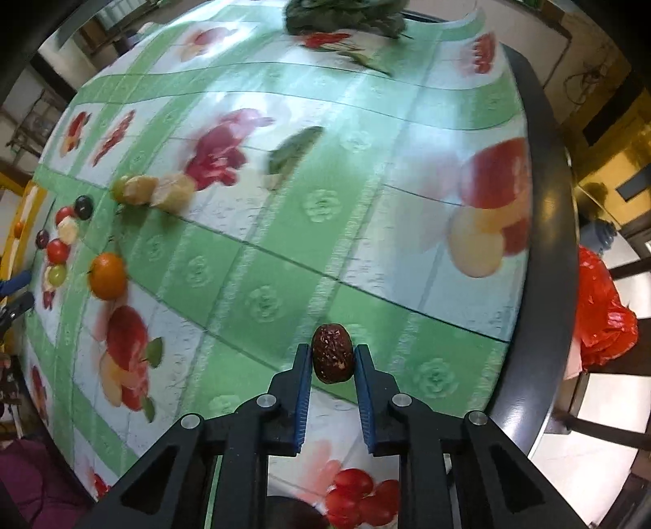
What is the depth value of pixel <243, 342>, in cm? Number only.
13.7

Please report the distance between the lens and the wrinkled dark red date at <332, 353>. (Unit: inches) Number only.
4.4

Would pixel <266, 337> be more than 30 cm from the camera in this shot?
Nope

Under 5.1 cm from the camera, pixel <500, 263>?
Nope

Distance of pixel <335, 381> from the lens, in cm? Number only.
11.2

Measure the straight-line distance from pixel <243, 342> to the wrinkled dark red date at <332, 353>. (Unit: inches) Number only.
2.2

